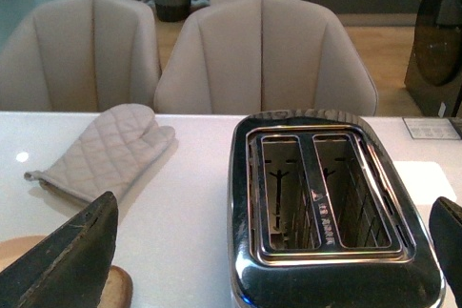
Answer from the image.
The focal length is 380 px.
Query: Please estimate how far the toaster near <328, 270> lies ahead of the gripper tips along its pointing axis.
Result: 9.8 centimeters
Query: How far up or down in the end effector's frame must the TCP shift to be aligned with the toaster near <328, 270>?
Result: Down 14.7 centimeters
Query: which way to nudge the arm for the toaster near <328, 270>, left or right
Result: Right
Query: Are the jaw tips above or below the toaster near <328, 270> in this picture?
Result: Above
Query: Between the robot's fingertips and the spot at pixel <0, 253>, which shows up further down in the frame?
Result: The spot at pixel <0, 253>
